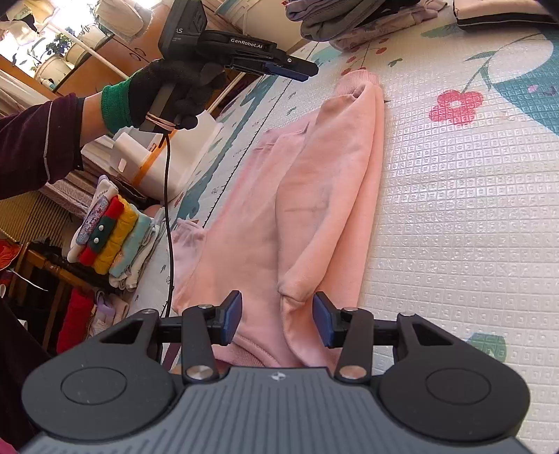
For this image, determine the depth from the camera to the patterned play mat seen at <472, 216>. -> 12.6 centimeters.
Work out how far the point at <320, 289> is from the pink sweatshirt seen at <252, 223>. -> 15.5 centimeters.
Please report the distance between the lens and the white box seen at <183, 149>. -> 81.8 centimeters.
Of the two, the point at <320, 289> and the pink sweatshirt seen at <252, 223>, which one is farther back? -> The pink sweatshirt seen at <252, 223>.
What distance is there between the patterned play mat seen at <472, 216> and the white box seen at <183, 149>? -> 86.6 centimeters.
